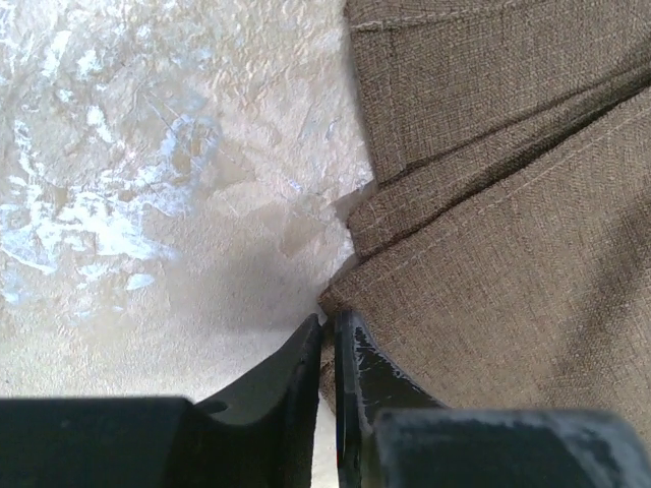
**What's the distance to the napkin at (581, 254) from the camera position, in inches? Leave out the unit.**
5.9

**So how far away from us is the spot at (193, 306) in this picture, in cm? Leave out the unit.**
14.1

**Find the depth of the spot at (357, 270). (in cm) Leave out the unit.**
14.2

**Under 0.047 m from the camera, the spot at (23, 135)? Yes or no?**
no

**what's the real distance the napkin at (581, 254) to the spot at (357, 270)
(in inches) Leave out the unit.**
3.2

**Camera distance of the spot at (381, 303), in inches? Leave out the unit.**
5.8

